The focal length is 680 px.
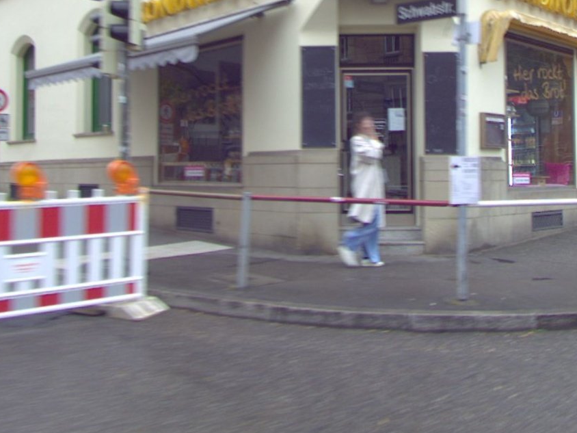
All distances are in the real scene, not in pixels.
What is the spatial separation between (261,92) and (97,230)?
4099 millimetres

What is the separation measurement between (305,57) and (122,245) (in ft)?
11.7

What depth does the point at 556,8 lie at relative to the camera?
412 inches

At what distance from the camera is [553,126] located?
11.4 metres

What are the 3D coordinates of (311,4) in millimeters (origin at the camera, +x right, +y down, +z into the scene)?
(301, -2641, 8578)

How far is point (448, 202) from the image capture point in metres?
6.16

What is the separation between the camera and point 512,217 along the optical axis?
952cm

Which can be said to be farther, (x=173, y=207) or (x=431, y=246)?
(x=173, y=207)

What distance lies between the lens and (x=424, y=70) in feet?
28.7

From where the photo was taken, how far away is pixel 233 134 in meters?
9.96

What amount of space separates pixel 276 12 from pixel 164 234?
3.67 metres

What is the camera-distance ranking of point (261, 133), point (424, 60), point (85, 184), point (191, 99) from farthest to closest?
point (85, 184) → point (191, 99) → point (261, 133) → point (424, 60)

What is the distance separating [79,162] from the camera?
13228 millimetres

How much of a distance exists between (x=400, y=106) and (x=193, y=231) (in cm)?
367

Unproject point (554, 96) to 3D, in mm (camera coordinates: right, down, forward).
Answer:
(4310, -1872, 10827)

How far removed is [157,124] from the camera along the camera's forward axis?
1392cm

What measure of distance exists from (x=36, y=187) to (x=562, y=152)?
1061cm

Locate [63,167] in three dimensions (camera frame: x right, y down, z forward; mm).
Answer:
(-4551, -951, 13764)

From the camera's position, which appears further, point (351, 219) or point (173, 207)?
point (173, 207)

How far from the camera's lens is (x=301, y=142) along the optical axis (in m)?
8.86

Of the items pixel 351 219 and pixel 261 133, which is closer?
pixel 351 219

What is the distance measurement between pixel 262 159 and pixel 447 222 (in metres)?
2.61

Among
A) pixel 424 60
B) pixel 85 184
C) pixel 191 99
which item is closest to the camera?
pixel 424 60
